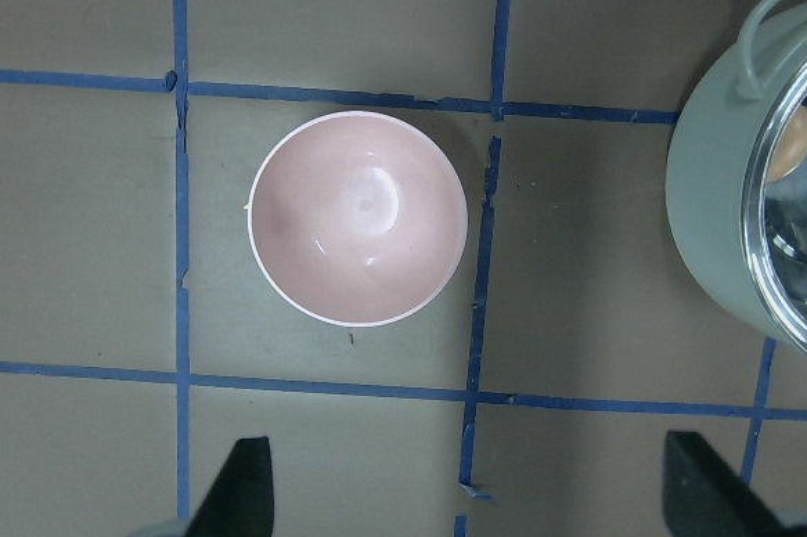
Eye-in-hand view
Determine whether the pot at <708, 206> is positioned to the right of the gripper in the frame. Yes.
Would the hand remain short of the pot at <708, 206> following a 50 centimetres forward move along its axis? No.
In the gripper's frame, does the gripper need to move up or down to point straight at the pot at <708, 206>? Up.
